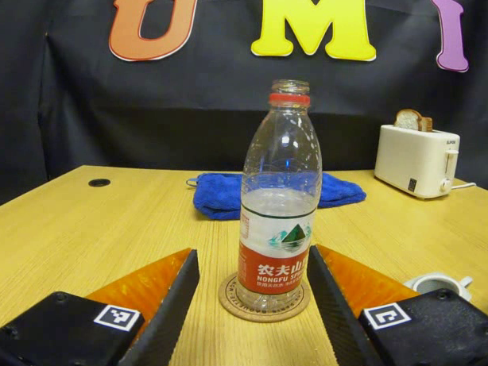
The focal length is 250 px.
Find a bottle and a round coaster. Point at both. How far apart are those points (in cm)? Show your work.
Bottle: at (281, 173), depth ~ 15.7 cm
Round coaster: at (229, 298), depth ~ 19.0 cm
Gap across the image ~ 14.1 cm
Depth gap = 19.0 - 15.7 = 3.3 cm
Total distance = sqrt(gap across the image**2 + depth gap**2) = sqrt(14.1**2 + 3.3**2) = 14.5 cm
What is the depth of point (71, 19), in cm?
54.0
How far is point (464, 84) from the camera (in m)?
0.583
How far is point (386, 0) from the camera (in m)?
0.554
